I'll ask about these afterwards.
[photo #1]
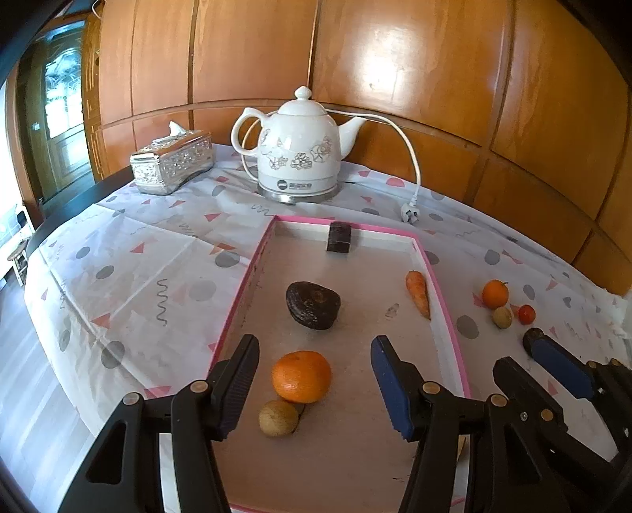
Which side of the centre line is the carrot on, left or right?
Right.

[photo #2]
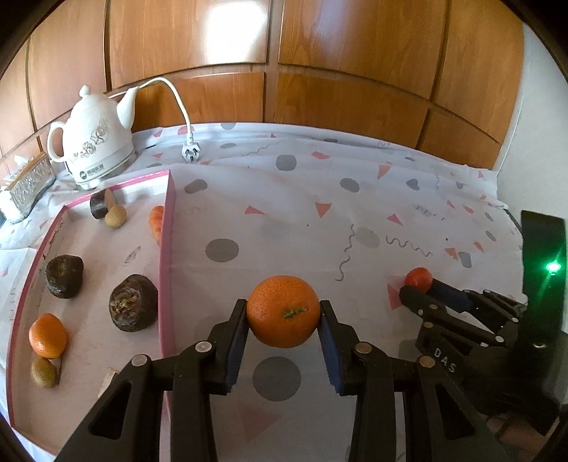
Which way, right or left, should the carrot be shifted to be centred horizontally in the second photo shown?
Right.

